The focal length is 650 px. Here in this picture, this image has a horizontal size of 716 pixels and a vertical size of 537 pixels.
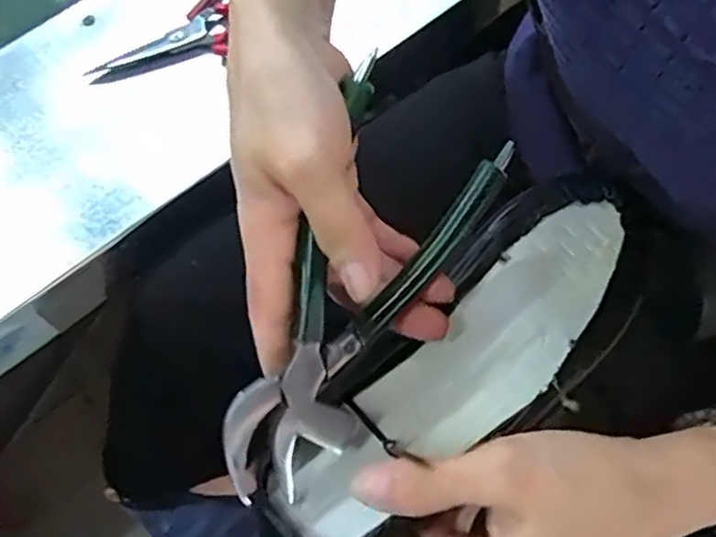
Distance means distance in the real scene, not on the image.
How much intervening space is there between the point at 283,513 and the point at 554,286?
16.5cm

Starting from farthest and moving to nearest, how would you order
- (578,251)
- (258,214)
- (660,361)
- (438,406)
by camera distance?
(660,361) > (578,251) > (438,406) > (258,214)

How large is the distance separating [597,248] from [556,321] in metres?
0.05

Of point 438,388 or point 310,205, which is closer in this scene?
point 310,205

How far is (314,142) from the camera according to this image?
0.807 ft

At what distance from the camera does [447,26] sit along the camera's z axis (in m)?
0.55

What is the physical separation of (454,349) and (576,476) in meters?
0.10

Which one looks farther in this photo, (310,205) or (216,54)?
(216,54)

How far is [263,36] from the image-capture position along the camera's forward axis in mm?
253

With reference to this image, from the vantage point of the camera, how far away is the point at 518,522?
0.23m

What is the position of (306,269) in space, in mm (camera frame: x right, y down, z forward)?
(-22, 1, 276)

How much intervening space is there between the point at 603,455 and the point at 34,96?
1.743ft

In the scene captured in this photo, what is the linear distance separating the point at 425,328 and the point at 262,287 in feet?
0.26

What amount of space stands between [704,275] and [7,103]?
549 mm

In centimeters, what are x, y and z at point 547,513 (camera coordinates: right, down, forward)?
(6.7, 8.6, 22.8)

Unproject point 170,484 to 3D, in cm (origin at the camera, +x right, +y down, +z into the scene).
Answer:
(-21.3, 24.6, 74.8)

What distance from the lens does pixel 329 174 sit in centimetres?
24.8

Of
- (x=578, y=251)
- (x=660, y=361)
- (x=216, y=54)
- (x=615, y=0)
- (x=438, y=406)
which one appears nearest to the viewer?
(x=615, y=0)

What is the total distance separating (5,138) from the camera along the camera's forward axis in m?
0.55

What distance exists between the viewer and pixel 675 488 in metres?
0.23

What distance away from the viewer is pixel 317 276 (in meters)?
0.28

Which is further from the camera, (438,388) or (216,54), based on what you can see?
(216,54)

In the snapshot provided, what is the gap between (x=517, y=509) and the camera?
9.08 inches
